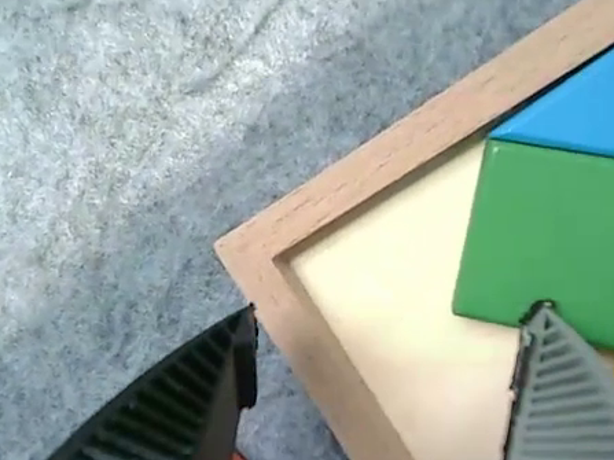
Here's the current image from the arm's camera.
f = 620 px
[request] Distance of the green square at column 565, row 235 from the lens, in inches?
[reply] Around 4.6 inches.
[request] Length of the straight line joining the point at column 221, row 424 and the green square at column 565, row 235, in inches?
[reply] Around 2.8 inches.
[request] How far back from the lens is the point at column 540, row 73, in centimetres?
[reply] Around 11.7 centimetres.
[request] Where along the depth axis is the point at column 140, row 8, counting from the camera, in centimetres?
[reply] Around 13.9 centimetres.
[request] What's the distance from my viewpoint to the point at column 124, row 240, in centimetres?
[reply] Around 14.9 centimetres.
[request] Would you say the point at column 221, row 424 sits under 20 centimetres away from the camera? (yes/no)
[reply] Yes.
